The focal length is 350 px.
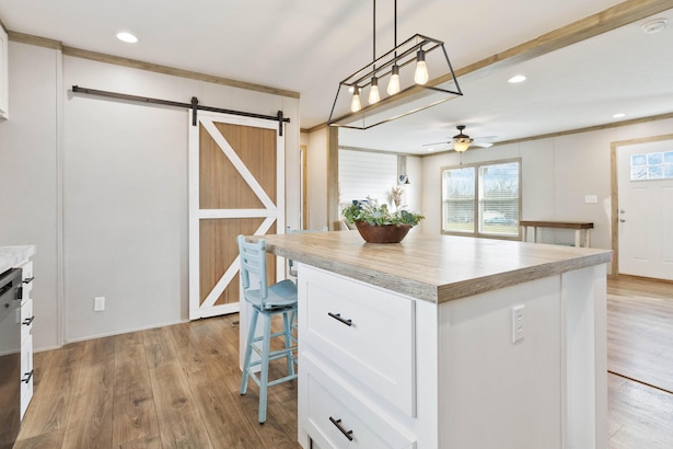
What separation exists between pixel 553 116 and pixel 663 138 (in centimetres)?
162

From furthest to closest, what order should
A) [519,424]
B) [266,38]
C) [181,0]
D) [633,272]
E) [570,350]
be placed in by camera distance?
[633,272] → [266,38] → [181,0] → [570,350] → [519,424]

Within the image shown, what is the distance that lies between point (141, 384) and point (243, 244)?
1.24 m

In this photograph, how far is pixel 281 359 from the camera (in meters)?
2.73

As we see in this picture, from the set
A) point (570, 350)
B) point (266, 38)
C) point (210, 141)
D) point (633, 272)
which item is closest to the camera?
point (570, 350)

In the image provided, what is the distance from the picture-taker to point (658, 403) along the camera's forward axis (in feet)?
6.79

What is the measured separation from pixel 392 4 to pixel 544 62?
1873 millimetres

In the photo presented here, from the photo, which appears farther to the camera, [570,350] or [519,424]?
[570,350]

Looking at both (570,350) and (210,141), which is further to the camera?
(210,141)

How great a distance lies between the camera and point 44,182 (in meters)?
2.95

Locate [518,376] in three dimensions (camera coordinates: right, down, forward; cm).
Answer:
(63, 53, 122)

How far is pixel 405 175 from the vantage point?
8.82 meters

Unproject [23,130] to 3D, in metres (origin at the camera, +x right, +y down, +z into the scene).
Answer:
(-2.54, -0.76, 2.88)

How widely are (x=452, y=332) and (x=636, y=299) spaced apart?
4822mm

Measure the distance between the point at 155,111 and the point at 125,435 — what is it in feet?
9.33

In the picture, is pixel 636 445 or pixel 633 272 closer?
pixel 636 445

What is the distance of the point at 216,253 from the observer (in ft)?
12.4

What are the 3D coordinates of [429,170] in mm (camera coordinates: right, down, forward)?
(2395, -1391, 9082)

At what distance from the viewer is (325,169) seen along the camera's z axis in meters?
5.53

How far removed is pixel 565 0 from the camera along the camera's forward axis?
2426mm

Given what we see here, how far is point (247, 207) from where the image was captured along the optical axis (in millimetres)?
3984

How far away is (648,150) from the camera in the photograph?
5.44 metres

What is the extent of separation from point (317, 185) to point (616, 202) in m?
4.94
